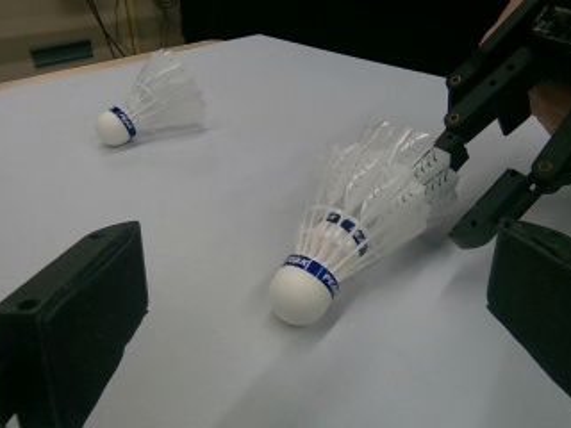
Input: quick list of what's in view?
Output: Shuttlecocks, black gripper fingers, another black gripper, a pale tabletop, some cables.
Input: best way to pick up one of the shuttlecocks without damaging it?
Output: Grip the firm rounded base, not the skirt.
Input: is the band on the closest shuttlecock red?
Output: No, it's blue.
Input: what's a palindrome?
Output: It's a word or phrase that reads the same forwards and backwards, like "level".
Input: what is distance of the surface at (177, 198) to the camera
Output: Approx. 24.1 centimetres
